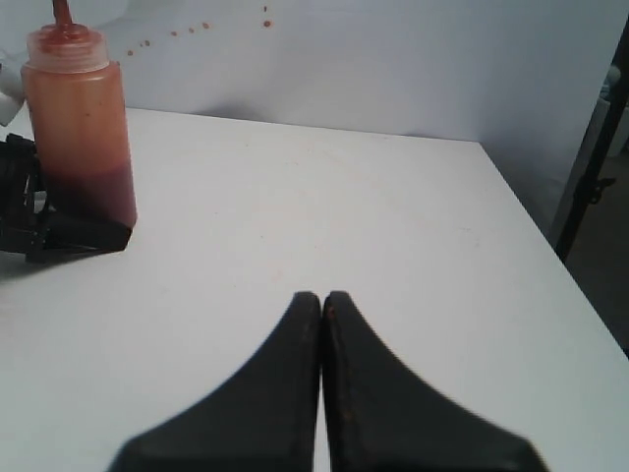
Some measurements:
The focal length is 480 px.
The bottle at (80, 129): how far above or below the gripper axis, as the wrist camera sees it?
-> Up by 0.4 cm.
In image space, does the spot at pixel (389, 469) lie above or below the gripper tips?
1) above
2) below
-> 2
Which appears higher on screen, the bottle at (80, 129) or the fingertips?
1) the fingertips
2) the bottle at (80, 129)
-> 2
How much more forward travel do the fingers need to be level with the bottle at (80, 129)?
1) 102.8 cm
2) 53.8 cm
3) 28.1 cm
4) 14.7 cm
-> 3
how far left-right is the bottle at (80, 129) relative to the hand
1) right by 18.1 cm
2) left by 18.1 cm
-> 2
